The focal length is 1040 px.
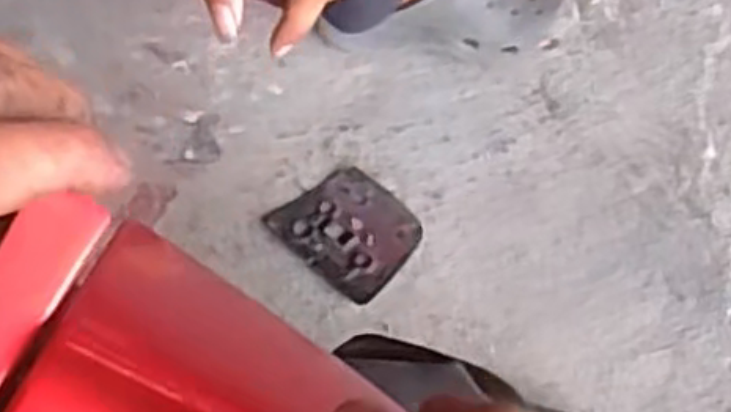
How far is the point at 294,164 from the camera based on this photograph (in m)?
1.013

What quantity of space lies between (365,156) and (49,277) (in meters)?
0.756

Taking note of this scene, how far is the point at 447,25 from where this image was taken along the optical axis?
1.019 meters

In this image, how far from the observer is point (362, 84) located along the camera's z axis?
105.3cm

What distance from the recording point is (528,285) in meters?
0.956

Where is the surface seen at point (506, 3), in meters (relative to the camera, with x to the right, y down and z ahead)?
(0.137, -0.196, 1.017)

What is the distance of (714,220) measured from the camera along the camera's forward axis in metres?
0.969

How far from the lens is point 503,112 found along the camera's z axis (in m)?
1.025

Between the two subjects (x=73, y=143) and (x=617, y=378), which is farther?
(x=617, y=378)

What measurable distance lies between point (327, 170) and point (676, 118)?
13.54 inches

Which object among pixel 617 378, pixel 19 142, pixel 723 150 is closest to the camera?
pixel 19 142

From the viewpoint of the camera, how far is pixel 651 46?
41.58 inches

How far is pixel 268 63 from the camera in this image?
3.487ft

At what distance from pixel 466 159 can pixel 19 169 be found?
2.570 feet

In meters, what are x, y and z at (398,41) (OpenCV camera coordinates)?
(0.033, -0.163, 1.035)

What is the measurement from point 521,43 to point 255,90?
268mm

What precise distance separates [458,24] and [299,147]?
195mm

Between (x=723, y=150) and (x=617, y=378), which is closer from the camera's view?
(x=617, y=378)

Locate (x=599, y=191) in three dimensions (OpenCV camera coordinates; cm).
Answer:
(22.2, -1.4, 99.1)

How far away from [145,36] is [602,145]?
18.73 inches

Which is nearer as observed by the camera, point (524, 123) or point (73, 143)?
point (73, 143)

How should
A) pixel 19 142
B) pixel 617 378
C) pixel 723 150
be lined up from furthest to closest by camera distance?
pixel 723 150
pixel 617 378
pixel 19 142

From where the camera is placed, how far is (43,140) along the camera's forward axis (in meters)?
0.255
